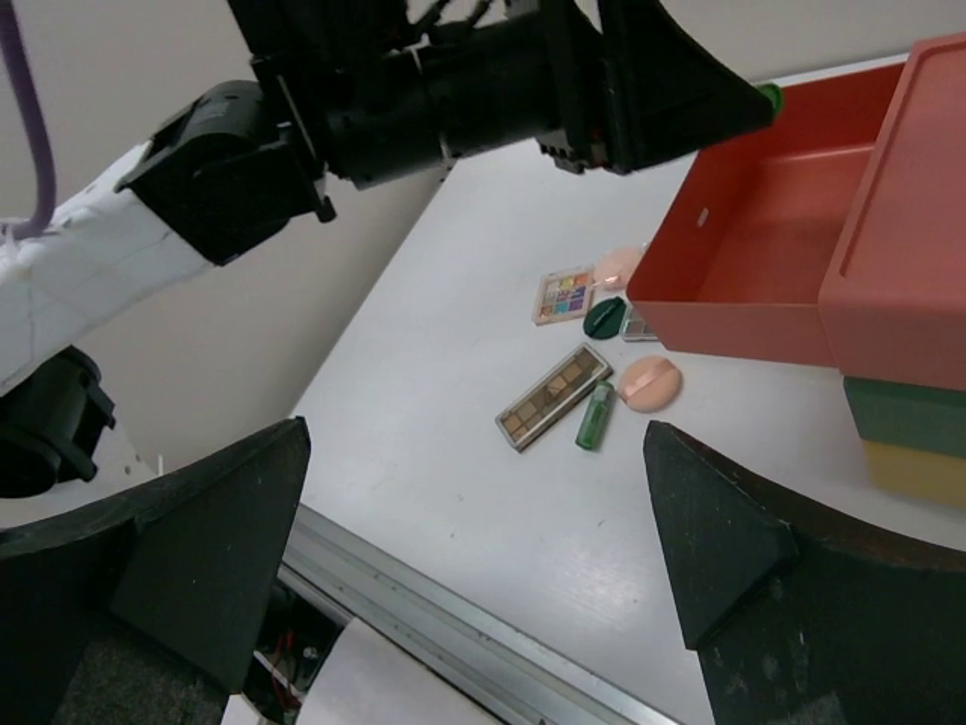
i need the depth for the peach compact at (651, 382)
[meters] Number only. 0.557
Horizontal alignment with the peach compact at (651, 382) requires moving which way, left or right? right
